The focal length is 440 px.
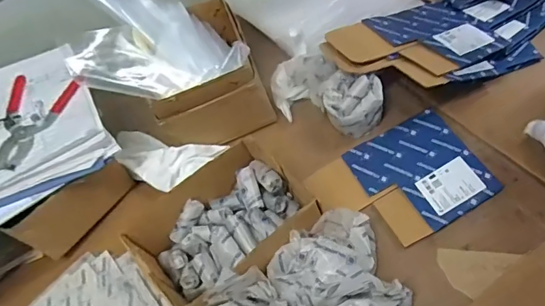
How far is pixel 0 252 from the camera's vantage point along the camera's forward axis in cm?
74.4

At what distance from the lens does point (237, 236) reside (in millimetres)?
568

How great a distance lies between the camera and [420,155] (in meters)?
0.598

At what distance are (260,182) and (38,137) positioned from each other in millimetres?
296

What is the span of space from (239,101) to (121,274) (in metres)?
0.292

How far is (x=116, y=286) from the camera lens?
2.075 ft

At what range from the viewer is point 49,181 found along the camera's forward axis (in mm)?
633

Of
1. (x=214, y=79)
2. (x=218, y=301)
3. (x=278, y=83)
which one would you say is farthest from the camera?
(x=278, y=83)

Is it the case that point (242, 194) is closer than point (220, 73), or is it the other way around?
point (242, 194)

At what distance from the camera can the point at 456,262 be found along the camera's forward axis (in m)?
0.507

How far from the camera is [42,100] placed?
715 millimetres

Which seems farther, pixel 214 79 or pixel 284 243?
pixel 214 79

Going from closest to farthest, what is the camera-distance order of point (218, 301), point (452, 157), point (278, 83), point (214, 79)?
point (218, 301) → point (452, 157) → point (214, 79) → point (278, 83)

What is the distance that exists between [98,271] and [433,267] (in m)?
0.448

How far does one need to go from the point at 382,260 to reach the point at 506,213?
0.573 ft

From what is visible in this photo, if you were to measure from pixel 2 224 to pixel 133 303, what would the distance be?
17.8 cm

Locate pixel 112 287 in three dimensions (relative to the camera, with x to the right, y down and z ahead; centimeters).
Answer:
(-20.1, 17.9, 63.3)

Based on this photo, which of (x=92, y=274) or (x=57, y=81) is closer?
(x=92, y=274)

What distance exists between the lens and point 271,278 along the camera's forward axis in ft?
1.714

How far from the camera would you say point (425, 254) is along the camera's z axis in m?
0.522

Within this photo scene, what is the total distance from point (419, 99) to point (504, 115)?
13.3 cm

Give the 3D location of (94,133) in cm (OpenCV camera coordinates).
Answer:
(-22.1, -2.2, 65.2)

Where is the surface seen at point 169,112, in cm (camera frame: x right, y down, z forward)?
(-13.1, -5.2, 65.6)
